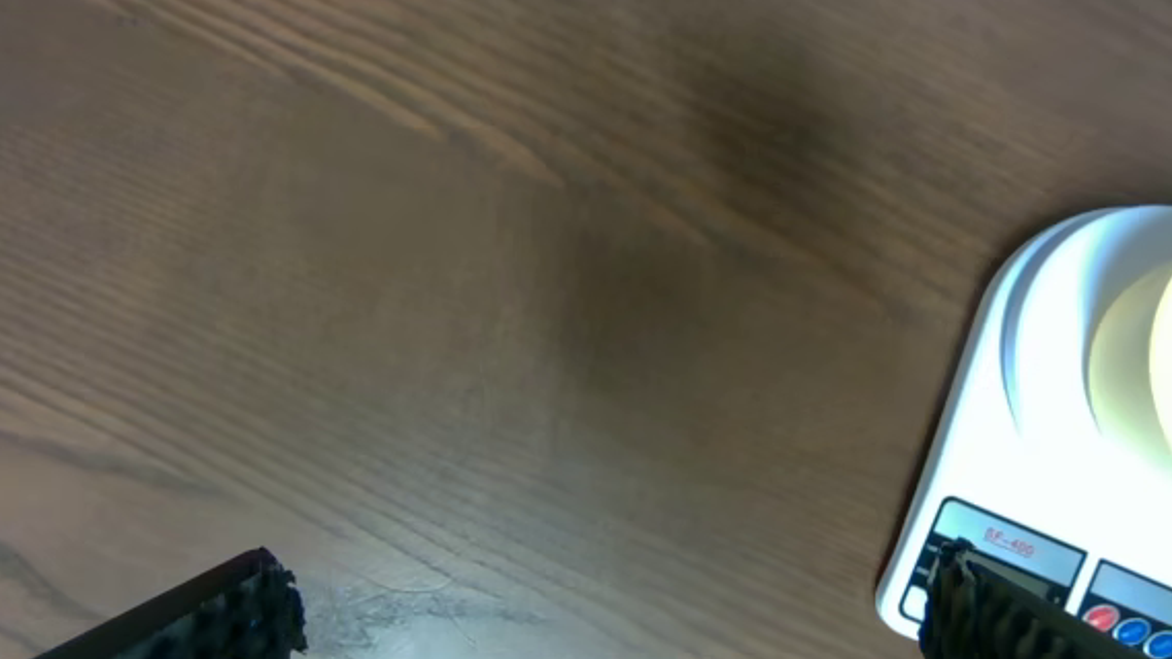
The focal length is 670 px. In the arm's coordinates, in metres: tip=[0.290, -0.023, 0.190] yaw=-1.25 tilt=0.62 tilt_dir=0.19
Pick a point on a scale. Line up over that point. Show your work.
Scale: pixel (1094, 519)
Spot straight below the gripper: (570, 513)
Offset right in the image: about 0.224 m
Offset up in the image: about -0.001 m
Image right, in the arm's axes = (cos(yaw), sin(yaw)) = (cos(-1.25), sin(-1.25)) = (0.315, -0.949)
Image up, in the arm's axes = (-sin(yaw), cos(yaw)) = (0.949, 0.315)
Move = offset right * image right + offset up * image up = 0.224 * (0.315, -0.949) + (-0.001) * (0.949, 0.315) = (0.070, -0.213) m
Target = tip + move = (0.290, -0.023) + (0.070, -0.213) = (0.360, -0.236) m
Length of the move = sqrt(0.070^2 + (-0.213)^2) = 0.224 m
Lined up to begin with (within 0.02 m)? 0.224 >= 0.02, so no
